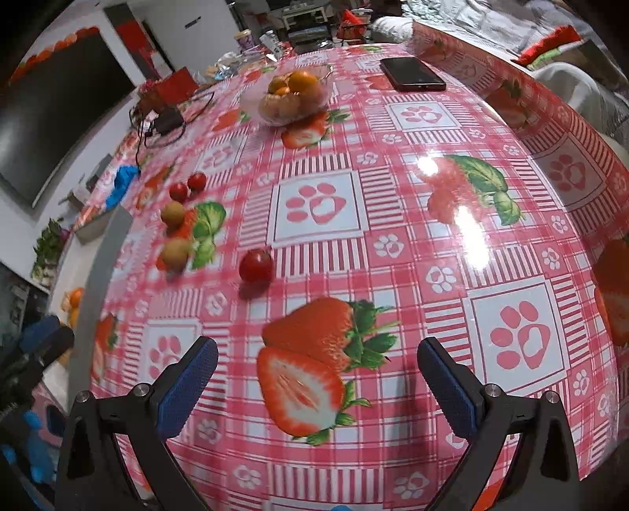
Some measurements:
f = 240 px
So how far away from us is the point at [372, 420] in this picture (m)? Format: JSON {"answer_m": 0.110}
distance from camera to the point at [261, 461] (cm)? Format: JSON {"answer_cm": 10.9}
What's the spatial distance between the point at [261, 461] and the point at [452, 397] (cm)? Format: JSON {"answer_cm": 11.4}
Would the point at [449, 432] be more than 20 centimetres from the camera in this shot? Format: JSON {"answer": false}
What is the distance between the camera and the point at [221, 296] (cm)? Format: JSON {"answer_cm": 16.8}
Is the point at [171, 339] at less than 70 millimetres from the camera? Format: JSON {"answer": false}
